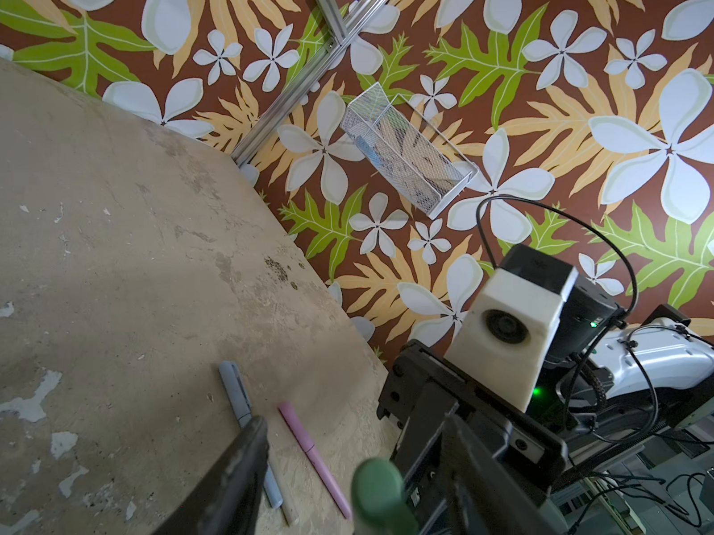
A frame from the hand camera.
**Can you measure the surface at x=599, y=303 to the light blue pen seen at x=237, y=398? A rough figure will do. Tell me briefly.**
About 32 cm, straight-line.

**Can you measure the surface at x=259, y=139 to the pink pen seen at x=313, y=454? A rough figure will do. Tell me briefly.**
About 71 cm, straight-line.

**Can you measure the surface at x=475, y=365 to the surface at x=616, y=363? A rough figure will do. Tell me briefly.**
About 24 cm, straight-line.

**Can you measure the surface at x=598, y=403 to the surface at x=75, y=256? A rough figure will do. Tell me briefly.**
About 49 cm, straight-line.

